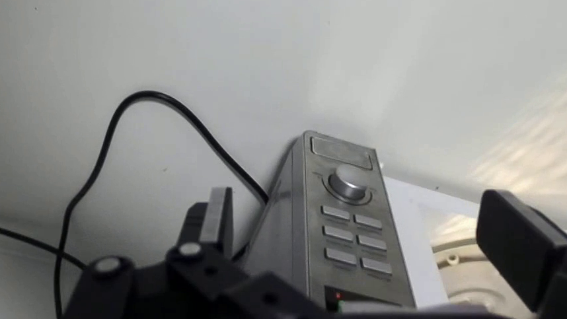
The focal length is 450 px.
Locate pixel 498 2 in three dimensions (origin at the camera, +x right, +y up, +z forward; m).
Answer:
(0.178, 0.131, 0.381)

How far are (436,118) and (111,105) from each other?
32.2 cm

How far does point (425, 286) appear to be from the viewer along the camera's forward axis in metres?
0.367

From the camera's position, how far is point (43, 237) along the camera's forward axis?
55.9cm

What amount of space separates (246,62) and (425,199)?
229 mm

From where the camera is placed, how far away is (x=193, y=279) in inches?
4.07

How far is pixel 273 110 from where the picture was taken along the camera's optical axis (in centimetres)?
44.7

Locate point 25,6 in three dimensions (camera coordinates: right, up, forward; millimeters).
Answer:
(-228, 135, 387)

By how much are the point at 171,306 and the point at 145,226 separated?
0.460 metres

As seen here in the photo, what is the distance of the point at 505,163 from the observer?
48.1 cm

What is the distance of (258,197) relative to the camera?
1.681ft

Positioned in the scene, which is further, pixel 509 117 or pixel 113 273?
pixel 509 117

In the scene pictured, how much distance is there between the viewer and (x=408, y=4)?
1.260 ft

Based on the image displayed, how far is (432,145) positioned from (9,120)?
43.8cm

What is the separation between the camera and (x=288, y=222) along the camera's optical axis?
372mm

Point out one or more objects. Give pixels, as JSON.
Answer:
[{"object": "black cable", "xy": [152, 94]}]

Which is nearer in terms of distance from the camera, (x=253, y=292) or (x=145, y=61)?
(x=253, y=292)
